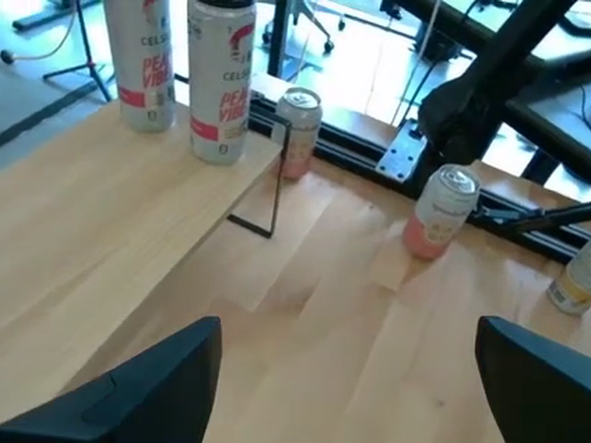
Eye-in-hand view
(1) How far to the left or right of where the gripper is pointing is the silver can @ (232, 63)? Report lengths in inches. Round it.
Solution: Left by 3 inches
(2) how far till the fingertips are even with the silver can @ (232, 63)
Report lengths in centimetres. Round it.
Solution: Roughly 31 centimetres
